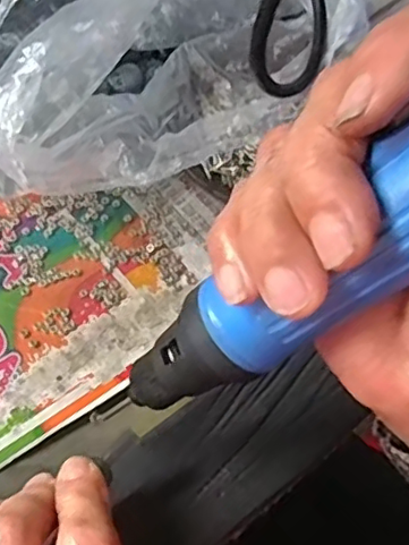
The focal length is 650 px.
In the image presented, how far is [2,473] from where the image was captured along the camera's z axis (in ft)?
0.834

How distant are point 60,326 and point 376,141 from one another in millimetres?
179

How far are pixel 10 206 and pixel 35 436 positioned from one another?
0.124 metres

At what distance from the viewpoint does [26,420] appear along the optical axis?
0.268 m

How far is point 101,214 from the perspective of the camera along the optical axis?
13.07 inches

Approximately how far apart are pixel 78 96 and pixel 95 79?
0.036 feet

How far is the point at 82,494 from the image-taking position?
0.661 feet

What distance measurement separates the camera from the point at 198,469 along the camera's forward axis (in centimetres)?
26.3

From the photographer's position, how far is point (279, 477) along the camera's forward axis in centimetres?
26.3

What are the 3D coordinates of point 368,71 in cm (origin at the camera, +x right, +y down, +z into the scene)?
(3.5, -4.3, 15.3)

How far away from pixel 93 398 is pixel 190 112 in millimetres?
153

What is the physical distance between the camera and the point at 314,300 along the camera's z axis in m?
0.164

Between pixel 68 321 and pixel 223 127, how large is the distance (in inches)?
5.09

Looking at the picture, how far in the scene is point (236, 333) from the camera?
188 millimetres

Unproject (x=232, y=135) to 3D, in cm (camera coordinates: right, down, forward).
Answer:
(1.3, -6.9, 34.5)

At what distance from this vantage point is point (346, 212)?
0.155 metres

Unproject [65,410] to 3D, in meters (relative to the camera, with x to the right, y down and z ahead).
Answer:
(-0.060, 0.060, 0.273)
